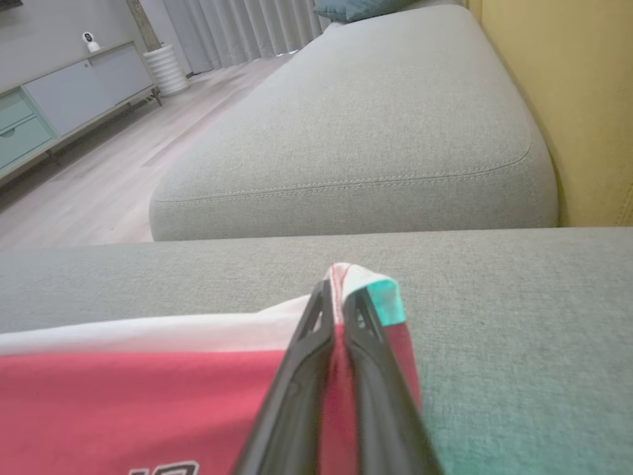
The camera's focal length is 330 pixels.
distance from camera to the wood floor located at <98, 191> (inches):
64.0
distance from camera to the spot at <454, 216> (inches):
13.6
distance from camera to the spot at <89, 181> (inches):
70.7
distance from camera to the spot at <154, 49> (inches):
118.7
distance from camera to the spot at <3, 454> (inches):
5.7
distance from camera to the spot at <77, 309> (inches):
9.7
